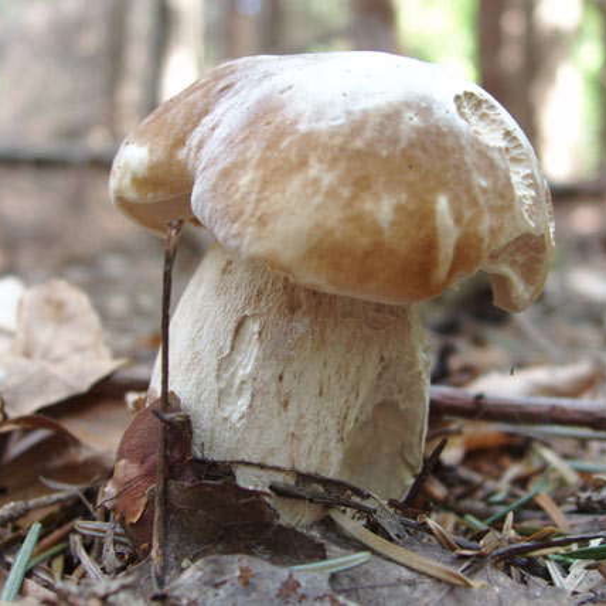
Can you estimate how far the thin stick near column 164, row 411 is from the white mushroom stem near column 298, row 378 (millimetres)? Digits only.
26

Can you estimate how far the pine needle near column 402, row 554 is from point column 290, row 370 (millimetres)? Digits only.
40

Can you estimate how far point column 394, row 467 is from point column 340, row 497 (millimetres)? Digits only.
22

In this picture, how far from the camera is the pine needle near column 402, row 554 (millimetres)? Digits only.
152

